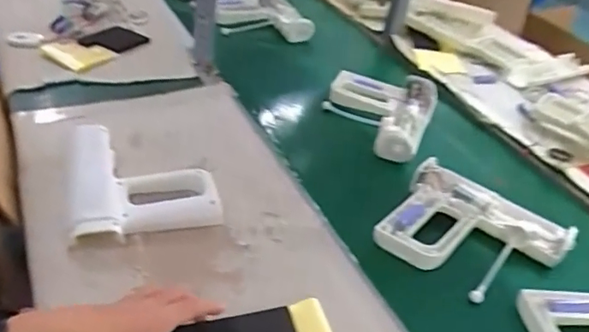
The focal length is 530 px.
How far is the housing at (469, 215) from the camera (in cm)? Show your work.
Opposite edges: (409, 183), (563, 259)
Real size ≈ 22.2 cm
Apparent size = √((563 − 409)² + (259 − 183)²) = 172 px
Distance from the camera = focal length × real size ÷ apparent size = 530 × 22.2 ÷ 172 = 68.4 cm
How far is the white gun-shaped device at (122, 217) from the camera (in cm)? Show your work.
Opposite edges: (68, 190), (218, 190)
Real size ≈ 19.5 cm
Apparent size = 218 − 68 = 150 px
Distance from the camera = focal length × real size ÷ apparent size = 530 × 19.5 ÷ 150 = 68.9 cm
